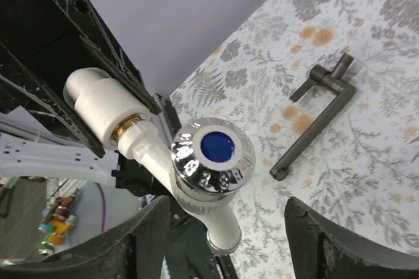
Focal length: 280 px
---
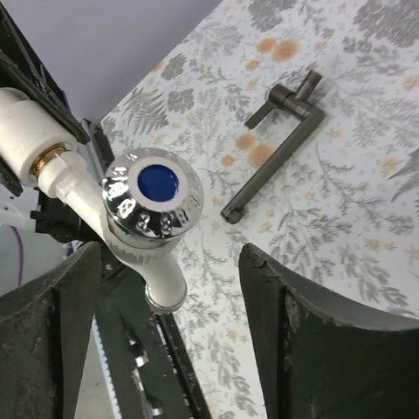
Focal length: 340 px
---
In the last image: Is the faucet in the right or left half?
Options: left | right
right
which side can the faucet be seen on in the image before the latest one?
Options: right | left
right
